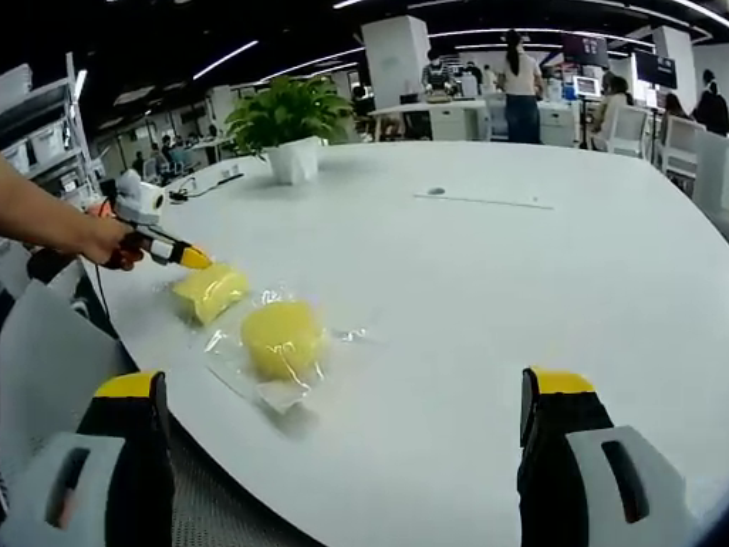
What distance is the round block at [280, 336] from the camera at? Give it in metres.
The depth of the round block at [280, 336] is 0.261 m.

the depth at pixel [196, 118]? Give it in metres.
From where the picture was taken, pixel [196, 118] is about 5.064 m away.

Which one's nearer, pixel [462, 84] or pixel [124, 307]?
Of pixel [462, 84] and pixel [124, 307], the lower depth value goes to pixel [124, 307].

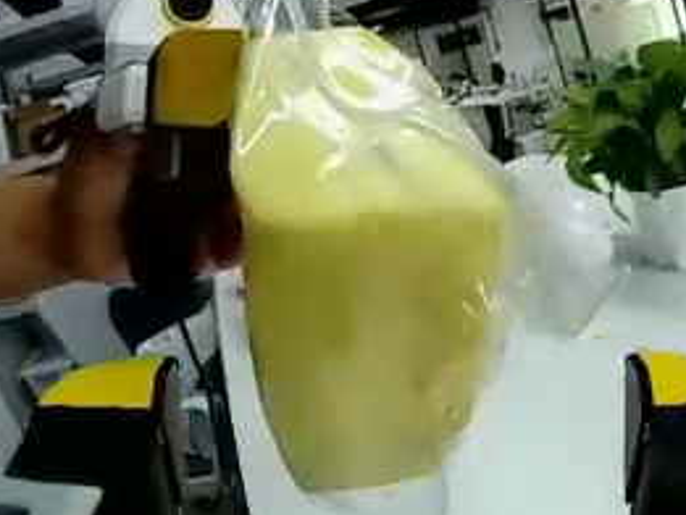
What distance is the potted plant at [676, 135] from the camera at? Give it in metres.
The depth of the potted plant at [676, 135] is 0.540 m.

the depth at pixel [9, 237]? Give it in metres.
From where the picture was taken, pixel [9, 237] is about 0.288 m away.

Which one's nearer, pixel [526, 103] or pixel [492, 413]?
Of pixel [526, 103] and pixel [492, 413], the lower depth value goes to pixel [492, 413].

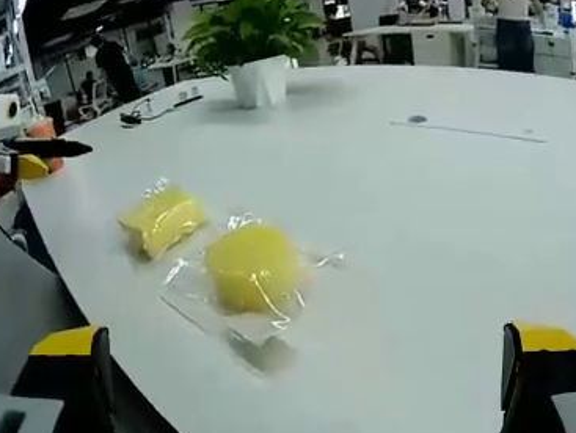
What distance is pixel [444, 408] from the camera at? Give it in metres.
The depth of pixel [444, 408] is 0.168 m.

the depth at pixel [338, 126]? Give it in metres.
From where the picture was taken, pixel [338, 126] is about 0.615 m away.

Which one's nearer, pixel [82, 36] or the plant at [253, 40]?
Of pixel [82, 36] and the plant at [253, 40], the lower depth value goes to the plant at [253, 40].

